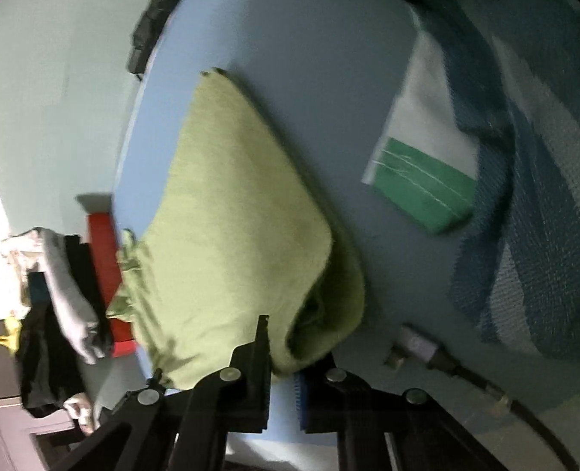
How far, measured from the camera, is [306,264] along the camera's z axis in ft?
0.428

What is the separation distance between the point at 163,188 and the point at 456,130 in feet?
0.905

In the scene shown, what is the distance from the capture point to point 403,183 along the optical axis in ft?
0.302

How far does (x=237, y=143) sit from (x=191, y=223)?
0.087 metres

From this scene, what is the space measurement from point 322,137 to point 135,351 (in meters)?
0.695

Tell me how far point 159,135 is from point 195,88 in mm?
111

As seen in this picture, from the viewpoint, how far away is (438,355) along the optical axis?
85mm

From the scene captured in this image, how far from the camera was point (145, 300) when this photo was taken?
0.367 meters

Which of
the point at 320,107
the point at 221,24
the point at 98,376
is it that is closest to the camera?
the point at 320,107

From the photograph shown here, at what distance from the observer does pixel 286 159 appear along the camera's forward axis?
0.134 m

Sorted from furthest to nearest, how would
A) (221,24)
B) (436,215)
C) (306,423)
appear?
(221,24) > (436,215) > (306,423)

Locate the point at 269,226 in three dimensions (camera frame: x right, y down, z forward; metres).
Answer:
(-0.012, -0.005, 0.148)

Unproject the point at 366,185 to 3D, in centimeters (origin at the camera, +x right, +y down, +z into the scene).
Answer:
(3.2, -2.1, 10.5)

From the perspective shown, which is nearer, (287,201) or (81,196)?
(287,201)

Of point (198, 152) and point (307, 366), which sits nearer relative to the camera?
point (307, 366)

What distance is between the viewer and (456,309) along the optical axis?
0.269 feet

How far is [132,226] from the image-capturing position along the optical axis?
399 mm

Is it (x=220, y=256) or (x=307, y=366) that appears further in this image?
(x=220, y=256)

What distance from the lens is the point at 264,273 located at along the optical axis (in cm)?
15.5

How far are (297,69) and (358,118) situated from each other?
0.158ft

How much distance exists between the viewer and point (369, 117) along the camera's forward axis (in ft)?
0.320

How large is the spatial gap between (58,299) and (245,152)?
54.1 centimetres

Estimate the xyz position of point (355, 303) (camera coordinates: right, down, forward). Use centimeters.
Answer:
(2.9, 3.0, 11.1)
